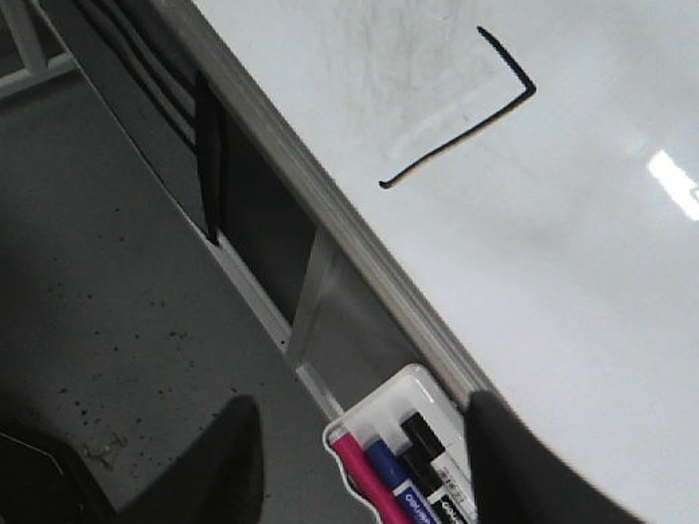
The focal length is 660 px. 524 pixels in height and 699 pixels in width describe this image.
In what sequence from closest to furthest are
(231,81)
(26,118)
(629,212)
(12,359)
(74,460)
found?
(629,212) < (231,81) < (74,460) < (12,359) < (26,118)

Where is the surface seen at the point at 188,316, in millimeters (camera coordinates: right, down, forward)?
(-276, 93, 1142)

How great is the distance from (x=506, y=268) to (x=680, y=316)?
0.229 feet

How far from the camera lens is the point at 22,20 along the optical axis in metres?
1.128

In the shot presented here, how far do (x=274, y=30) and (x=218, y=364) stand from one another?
854 millimetres

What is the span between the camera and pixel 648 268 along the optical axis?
0.825 ft

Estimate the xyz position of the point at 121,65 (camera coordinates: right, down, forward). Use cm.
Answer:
(-21.0, -18.2, 62.0)

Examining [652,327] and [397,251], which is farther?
[397,251]

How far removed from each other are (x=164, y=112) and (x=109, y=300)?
0.635 meters

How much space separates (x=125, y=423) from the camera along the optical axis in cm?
105.2

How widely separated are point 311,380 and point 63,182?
29.85 inches

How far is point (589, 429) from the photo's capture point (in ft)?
0.891

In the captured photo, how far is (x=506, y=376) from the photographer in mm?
288

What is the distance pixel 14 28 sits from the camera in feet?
3.734

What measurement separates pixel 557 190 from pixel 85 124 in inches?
46.65

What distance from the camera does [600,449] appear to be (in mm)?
271

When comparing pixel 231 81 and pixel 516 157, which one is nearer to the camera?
pixel 516 157

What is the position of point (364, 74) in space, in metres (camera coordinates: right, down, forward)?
(0.007, -0.087, 0.307)

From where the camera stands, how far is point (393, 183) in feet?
1.003

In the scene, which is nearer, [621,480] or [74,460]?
[621,480]

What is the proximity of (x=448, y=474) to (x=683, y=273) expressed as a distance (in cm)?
23.1

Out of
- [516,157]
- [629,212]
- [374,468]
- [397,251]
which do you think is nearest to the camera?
[629,212]

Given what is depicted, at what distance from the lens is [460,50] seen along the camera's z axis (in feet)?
0.922
